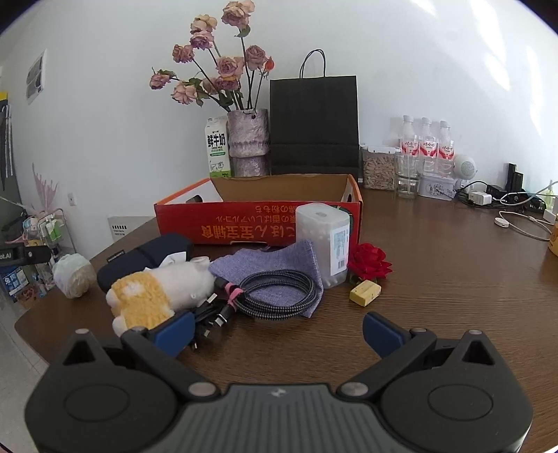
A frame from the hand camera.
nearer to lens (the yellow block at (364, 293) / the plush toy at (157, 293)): The plush toy
